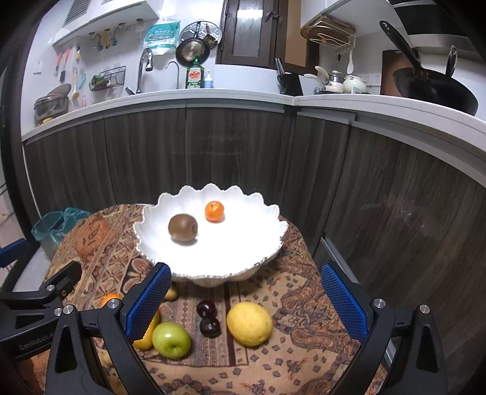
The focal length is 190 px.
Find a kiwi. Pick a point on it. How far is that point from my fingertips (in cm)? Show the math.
Where the fingertips would meet: at (247, 260), depth ≈ 12.9 cm
Kiwi: at (183, 228), depth ≈ 34.6 cm
Ahead = object depth - fingertip depth = 34.6 - 12.9 = 21.7 cm
Right of the fingertips ≈ -12.1 cm
Down from the fingertips ≈ 0.0 cm
Distance = √(ahead² + right² + down²) = √(21.7² + (-12.1)² + 0.0²) = 24.8 cm
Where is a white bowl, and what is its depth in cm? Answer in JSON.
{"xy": [258, 252], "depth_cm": 33.7}
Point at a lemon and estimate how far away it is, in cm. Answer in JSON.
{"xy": [249, 324], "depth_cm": 18.5}
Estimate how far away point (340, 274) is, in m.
0.087
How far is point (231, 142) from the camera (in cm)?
73.4
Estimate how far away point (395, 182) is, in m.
0.255
